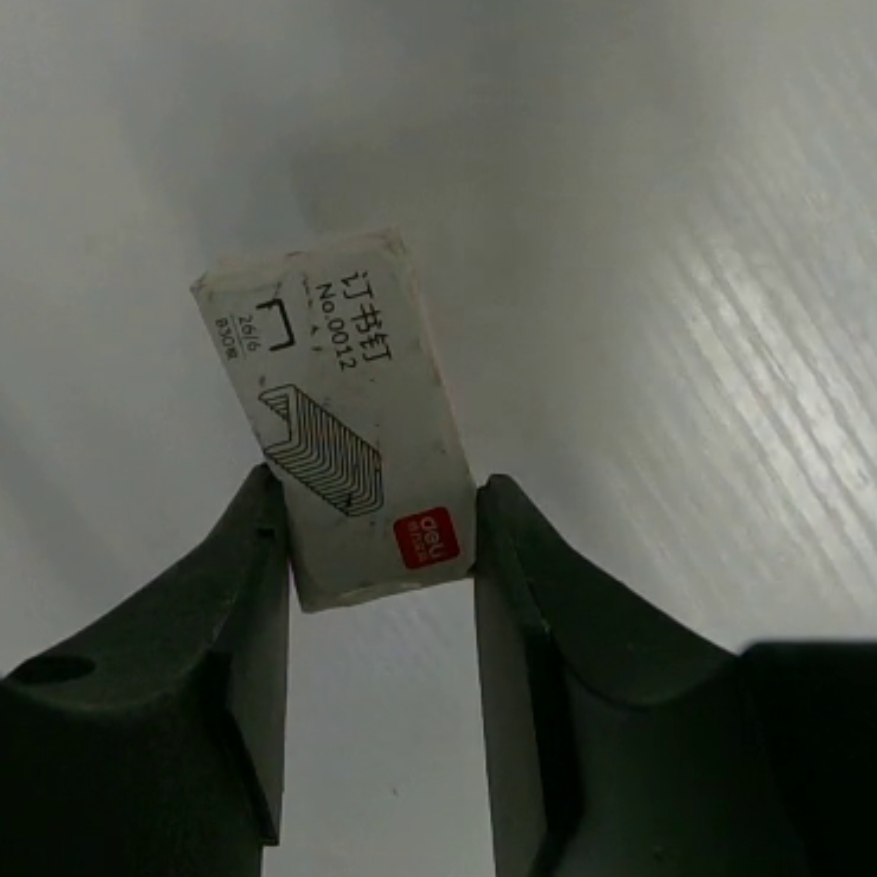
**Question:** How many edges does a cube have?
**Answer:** Twelve edges

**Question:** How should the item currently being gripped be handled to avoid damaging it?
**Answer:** Grip its sides gently, without crushing it.

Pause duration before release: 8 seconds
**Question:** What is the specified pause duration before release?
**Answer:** 8 seconds

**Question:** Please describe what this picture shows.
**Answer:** A worn white box with printed text, a line drawing and a red logo is held between two dark gripper jaws above a pale, shiny surface.

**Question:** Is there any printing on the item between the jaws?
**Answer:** Yes, there is.

**Question:** How long is the small white staple box at (337, 411) please?
**Answer:** 52 mm

**Question:** Check whether the width of the small white staple box at (337, 411) is under 50 mm. True or false?
**Answer:** true

